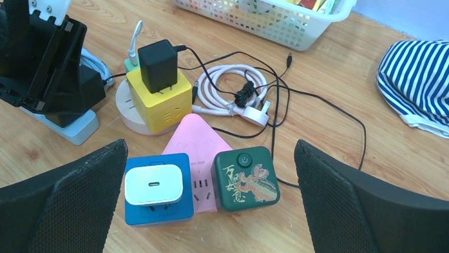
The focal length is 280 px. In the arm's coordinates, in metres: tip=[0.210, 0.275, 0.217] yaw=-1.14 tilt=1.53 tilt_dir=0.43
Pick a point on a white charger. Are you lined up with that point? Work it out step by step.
White charger: at (154, 184)
Where the gripper would land if lowered straight down: (204, 240)
Error right in the picture: about -0.039 m
Error up in the picture: about 0.008 m
Picture right, in the arm's axes = (cos(yaw), sin(yaw)) = (cos(-1.14), sin(-1.14)) = (0.418, -0.909)
Picture up, in the arm's axes = (-sin(yaw), cos(yaw)) = (0.909, 0.418)
Move = error right * picture right + error up * picture up = -0.039 * (0.418, -0.909) + 0.008 * (0.909, 0.418) = (-0.009, 0.039) m
New position = tip + move = (0.210, 0.275) + (-0.009, 0.039) = (0.201, 0.314) m
Length of the move = sqrt((-0.009)^2 + 0.039^2) = 0.040 m
Lined up (within 0.02 m)? 0.040 >= 0.02, so no
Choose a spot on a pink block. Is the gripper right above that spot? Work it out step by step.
Pink block: at (196, 141)
Where the gripper would land if lowered straight down: (204, 240)
Error right in the picture: about -0.014 m
Error up in the picture: about 0.099 m
Picture right, in the arm's axes = (cos(yaw), sin(yaw)) = (cos(-1.14), sin(-1.14)) = (0.418, -0.909)
Picture up, in the arm's axes = (-sin(yaw), cos(yaw)) = (0.909, 0.418)
Move = error right * picture right + error up * picture up = -0.014 * (0.418, -0.909) + 0.099 * (0.909, 0.418) = (0.084, 0.054) m
New position = tip + move = (0.210, 0.275) + (0.084, 0.054) = (0.294, 0.329) m
Length of the move = sqrt(0.084^2 + 0.054^2) = 0.100 m
Lined up (within 0.02 m)? 0.100 >= 0.02, so no
